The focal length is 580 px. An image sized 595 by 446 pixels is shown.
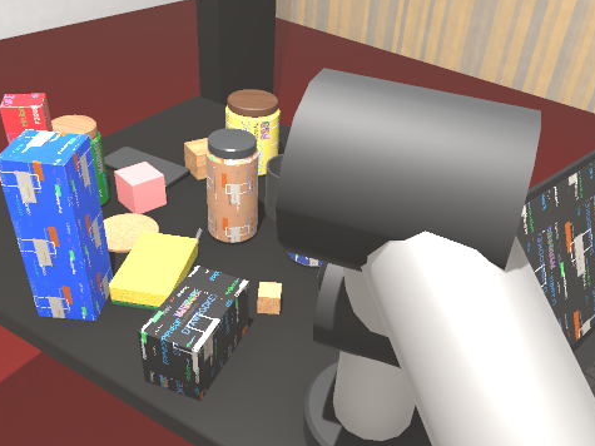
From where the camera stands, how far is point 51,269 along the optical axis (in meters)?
0.639

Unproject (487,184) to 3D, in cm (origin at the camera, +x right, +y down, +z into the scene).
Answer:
(8.3, -1.7, 24.9)

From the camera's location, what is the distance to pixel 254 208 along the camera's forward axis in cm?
80.4

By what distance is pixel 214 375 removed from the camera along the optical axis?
616 millimetres

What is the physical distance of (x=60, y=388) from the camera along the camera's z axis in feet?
4.809

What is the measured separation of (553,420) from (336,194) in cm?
13.4

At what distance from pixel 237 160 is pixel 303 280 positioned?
17.8 cm

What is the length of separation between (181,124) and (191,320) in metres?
0.613

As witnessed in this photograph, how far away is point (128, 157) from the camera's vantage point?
98.4cm

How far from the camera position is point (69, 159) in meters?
0.573

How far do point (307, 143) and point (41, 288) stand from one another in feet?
1.627

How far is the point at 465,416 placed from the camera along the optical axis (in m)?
0.243

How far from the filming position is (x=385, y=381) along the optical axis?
0.480 meters

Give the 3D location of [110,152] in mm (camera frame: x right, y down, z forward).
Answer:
(-321, -122, 1011)

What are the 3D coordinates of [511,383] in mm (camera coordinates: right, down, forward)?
(90, 68, 238)

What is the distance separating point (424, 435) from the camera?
534 mm
